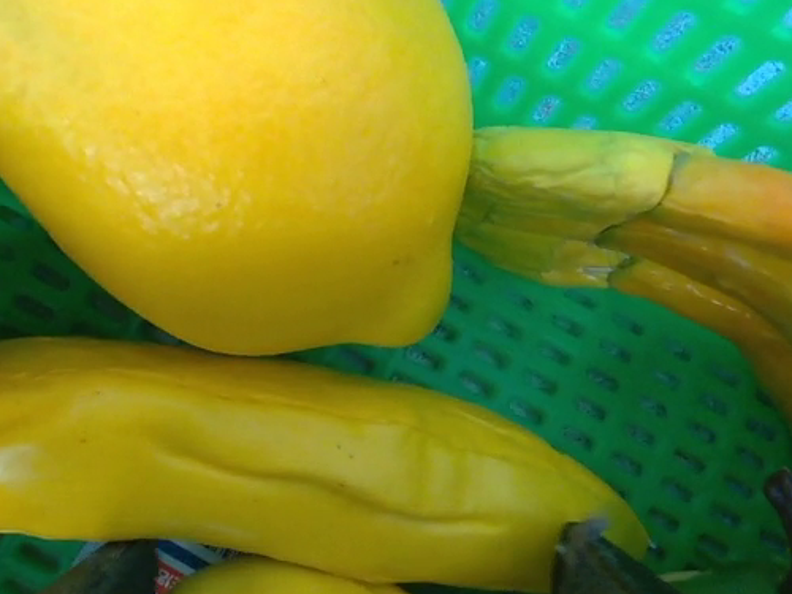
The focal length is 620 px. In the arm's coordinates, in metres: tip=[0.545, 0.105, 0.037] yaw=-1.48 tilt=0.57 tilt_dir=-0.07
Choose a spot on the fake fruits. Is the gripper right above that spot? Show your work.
Fake fruits: at (255, 460)
Going straight down, the gripper lands at: (355, 560)
Gap right in the image ≈ -0.015 m
Gap up in the image ≈ 0.016 m
Image right, in the arm's axes = (cos(yaw), sin(yaw)) = (cos(-1.48), sin(-1.48)) = (0.091, -0.996)
Image up, in the arm's axes = (-sin(yaw), cos(yaw)) = (0.996, 0.091)
Move = gap right * image right + gap up * image up = -0.015 * (0.091, -0.996) + 0.016 * (0.996, 0.091) = (0.015, 0.016) m
Goal = tip + move = (0.545, 0.105) + (0.015, 0.016) = (0.560, 0.121) m
Distance to move = sqrt(0.015^2 + 0.016^2) = 0.022 m
Lined up (within 0.02 m)? 0.022 >= 0.02, so no
